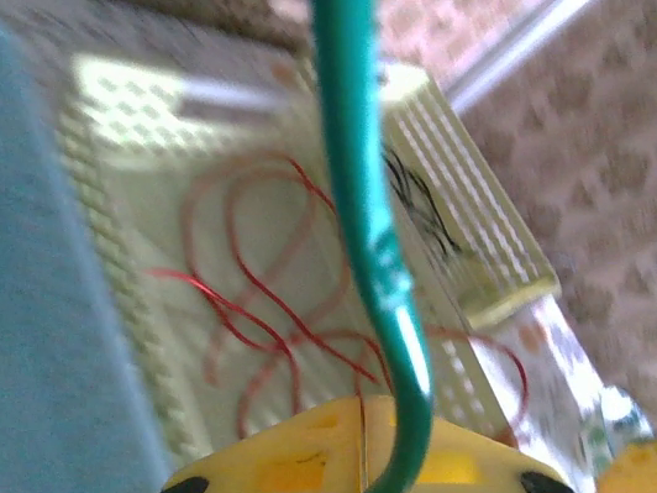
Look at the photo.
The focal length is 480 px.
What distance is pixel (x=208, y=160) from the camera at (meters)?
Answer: 0.379 m
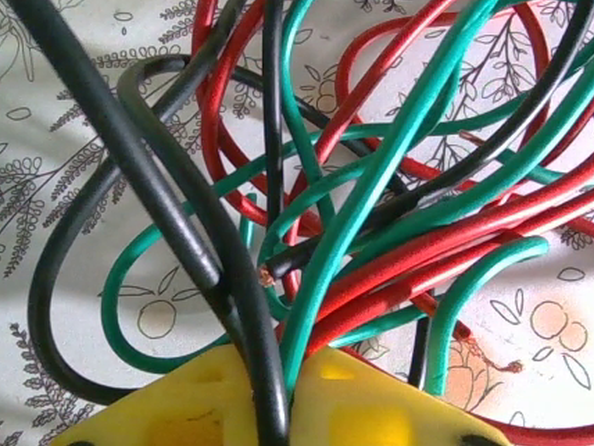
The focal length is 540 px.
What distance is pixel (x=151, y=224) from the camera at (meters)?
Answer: 0.117 m
